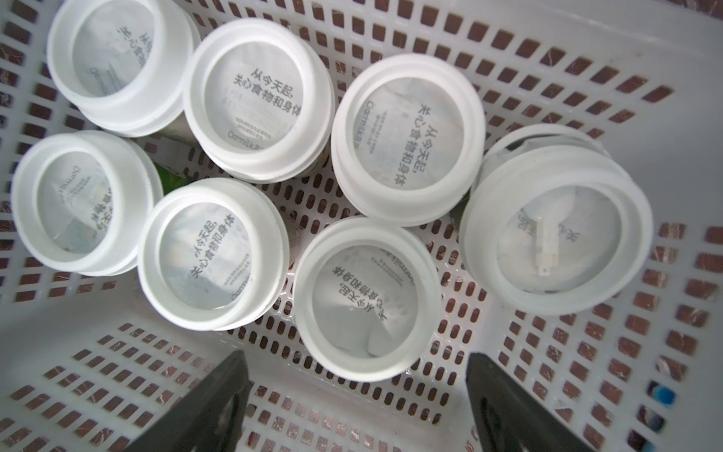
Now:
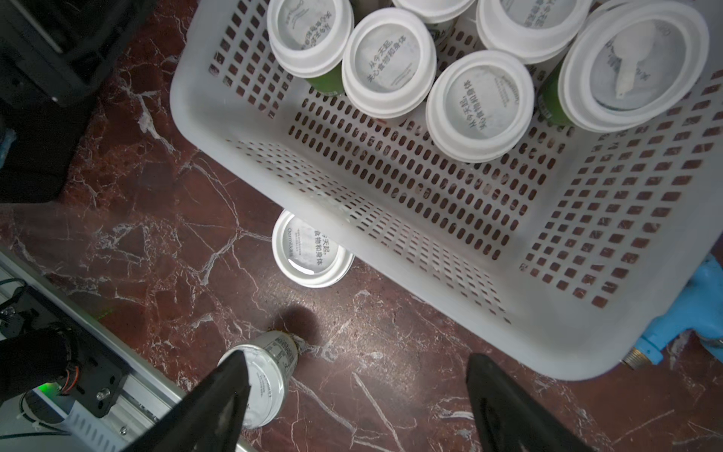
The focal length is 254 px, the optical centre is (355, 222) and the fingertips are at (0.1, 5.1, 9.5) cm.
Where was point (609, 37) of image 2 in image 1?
[513, 208]
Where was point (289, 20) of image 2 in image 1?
[63, 199]
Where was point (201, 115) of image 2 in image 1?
out of view
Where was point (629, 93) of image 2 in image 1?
[555, 269]
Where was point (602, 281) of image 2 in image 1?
out of view
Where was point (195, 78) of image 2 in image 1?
out of view
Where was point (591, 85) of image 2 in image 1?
[501, 266]
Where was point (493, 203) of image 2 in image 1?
[422, 353]
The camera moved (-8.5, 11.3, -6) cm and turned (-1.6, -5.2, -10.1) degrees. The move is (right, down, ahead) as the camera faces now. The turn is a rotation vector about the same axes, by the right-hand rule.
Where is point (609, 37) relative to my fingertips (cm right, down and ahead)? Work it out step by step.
Match in image 1: (513, 208)
Lens distortion: small
Corrected for the turn = (513, 208) rotated by (1.6, 5.2, 10.1) degrees = (548, 232)
Disparity in y = 232 - 37 = 195 px
Pixels from centre = 232 - 222 = 10 px
Depth = (focal length * move down - pixels from centre * move ahead) / disparity = (254 * 11.3 - 10 * (-6)) / 195 = (2870.2 - (-60)) / 195 = 2930.2 / 195 = 15.0 cm
Right of the camera ≈ 15.1 cm
Down from the camera ≈ -10.2 cm
Offset = (right, down, depth) - fingertips = (15.1, -10.2, 15.0) - (0.1, 5.1, 9.5) = (15.0, -15.3, 5.5) cm
Would the fingertips close on that exact spot? no
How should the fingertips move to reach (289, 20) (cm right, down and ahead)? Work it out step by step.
Match in image 1: (63, 199)
Lens distortion: small
Corrected for the turn = (63, 199) rotated by (1.6, 5.2, 10.1) degrees = (118, 150)
Disparity in x = 118 - 289 = -171 px
Pixels from centre = 118 - 355 = -237 px
Depth = (focal length * move right - pixels from centre * move ahead) / disparity = (254 * (-8.5) - (-237) * (-6)) / (-171) = (-2159 - 1422) / (-171) = -3581 / (-171) = 20.9 cm
Right of the camera ≈ -5.4 cm
Down from the camera ≈ -15.5 cm
Offset = (right, down, depth) - fingertips = (-5.4, -15.5, 20.9) - (0.1, 5.1, 9.5) = (-5.5, -20.6, 11.4) cm
Would the fingertips close on that exact spot? no
